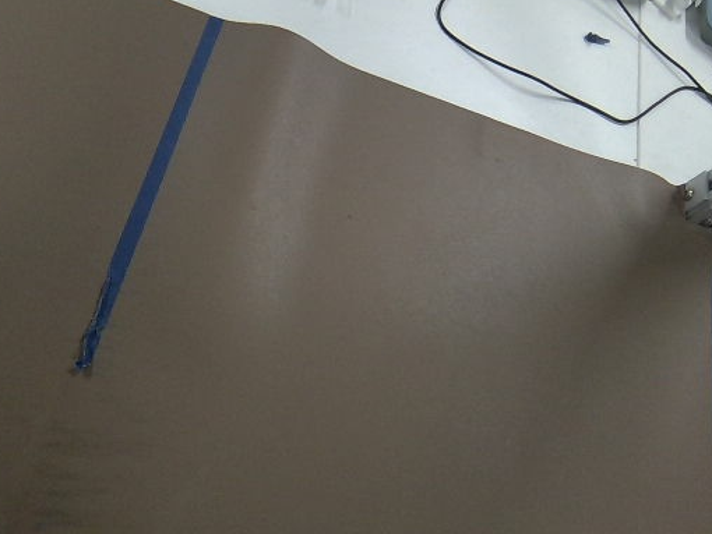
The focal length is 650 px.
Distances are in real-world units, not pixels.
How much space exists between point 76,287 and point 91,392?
0.058 meters

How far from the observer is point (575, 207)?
47.1 centimetres

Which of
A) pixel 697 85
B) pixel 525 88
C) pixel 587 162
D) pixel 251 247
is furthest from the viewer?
pixel 697 85

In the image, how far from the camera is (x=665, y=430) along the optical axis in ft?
1.382

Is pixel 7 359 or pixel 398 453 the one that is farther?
pixel 398 453

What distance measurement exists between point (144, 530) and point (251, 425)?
0.073 metres

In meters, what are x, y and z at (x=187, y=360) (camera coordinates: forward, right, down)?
(0.350, -0.091, 0.051)

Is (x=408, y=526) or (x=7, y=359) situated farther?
(x=408, y=526)

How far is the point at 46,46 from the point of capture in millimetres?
397

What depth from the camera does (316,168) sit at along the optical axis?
1.380ft

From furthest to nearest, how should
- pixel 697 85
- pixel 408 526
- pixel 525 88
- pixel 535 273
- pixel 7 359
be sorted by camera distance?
pixel 697 85
pixel 525 88
pixel 535 273
pixel 408 526
pixel 7 359

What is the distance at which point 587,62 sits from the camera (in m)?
0.694

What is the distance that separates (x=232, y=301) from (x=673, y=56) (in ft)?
2.021

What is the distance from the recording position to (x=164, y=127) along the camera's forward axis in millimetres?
400

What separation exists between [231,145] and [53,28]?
13.3 centimetres

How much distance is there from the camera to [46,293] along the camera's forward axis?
1.120 feet

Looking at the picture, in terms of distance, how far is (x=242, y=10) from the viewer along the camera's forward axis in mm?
586

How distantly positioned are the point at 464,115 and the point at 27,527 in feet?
1.225

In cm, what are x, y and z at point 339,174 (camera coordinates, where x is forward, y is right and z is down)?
(42.4, -1.1, -6.0)

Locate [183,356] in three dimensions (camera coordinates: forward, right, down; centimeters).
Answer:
(35.0, -9.4, 4.9)

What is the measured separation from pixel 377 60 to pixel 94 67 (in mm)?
285

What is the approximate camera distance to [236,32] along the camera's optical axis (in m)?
0.443

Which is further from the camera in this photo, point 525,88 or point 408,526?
point 525,88
